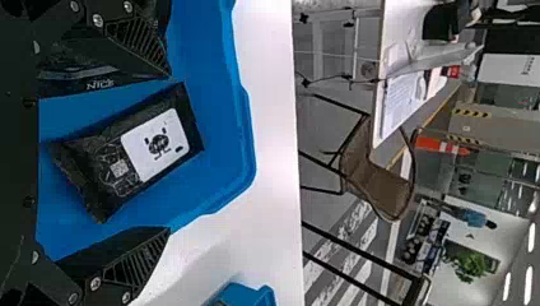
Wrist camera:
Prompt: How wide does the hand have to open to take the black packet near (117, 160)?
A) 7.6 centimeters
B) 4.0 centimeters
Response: A)

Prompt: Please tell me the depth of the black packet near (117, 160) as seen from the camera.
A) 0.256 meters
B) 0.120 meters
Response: A)

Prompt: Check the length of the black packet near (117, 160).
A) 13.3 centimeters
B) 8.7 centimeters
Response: A)

